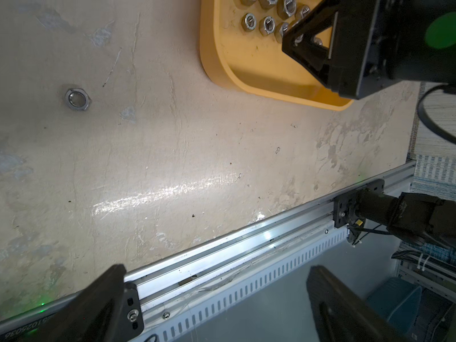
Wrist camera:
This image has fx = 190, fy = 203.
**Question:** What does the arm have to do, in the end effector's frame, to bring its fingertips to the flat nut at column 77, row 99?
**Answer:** Left: 135 millimeters; up: 59 millimeters; forward: 126 millimeters

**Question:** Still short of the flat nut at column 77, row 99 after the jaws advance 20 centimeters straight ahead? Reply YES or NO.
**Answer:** NO

